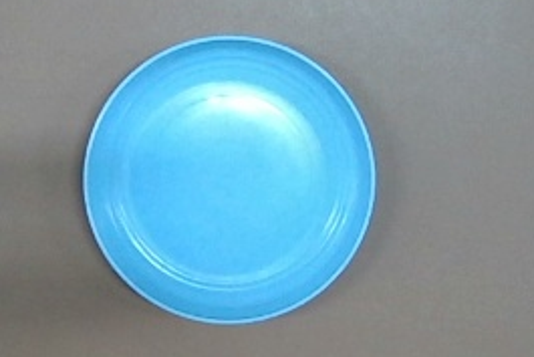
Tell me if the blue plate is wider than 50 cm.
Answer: Nope
